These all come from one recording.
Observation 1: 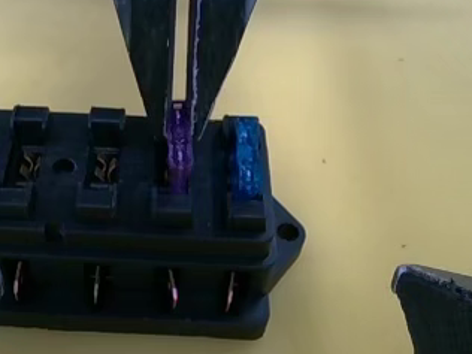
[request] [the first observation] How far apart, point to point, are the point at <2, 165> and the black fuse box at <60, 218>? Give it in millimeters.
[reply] 20 mm.
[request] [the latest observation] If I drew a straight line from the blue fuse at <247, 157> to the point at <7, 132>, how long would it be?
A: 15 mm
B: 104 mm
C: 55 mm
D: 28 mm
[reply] C
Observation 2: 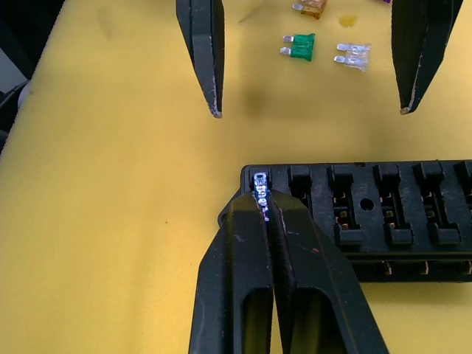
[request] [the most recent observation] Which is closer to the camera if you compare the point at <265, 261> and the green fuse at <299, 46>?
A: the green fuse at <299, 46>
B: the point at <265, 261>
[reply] B
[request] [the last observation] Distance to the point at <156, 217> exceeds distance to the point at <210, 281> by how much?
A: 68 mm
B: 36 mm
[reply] A
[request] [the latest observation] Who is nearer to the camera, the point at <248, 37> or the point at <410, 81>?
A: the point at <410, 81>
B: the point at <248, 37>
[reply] A
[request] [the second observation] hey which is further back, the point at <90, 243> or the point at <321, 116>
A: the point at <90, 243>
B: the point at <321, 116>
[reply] B
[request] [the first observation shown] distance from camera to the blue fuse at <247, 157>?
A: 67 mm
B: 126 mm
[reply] B
